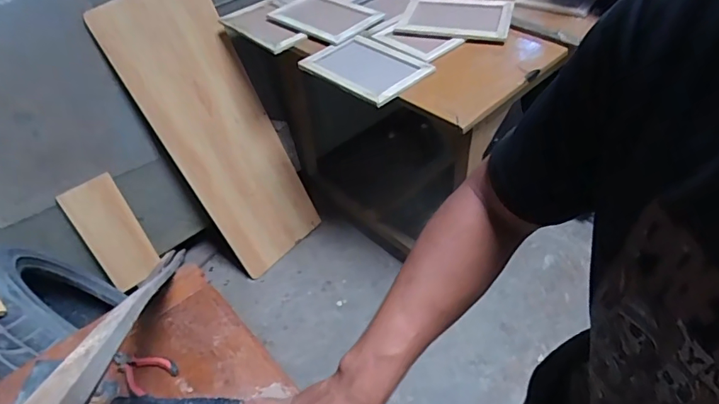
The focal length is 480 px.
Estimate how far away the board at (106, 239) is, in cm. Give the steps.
Edge pixels: (79, 184), (143, 279)
Real size ≈ 35.6 cm
Size in pixels = √((143 - 79)² + (279 - 184)²) = 115 px
Depth = focal length · real size / size in pixels = 480 · 35.6 / 115 = 148.6 cm
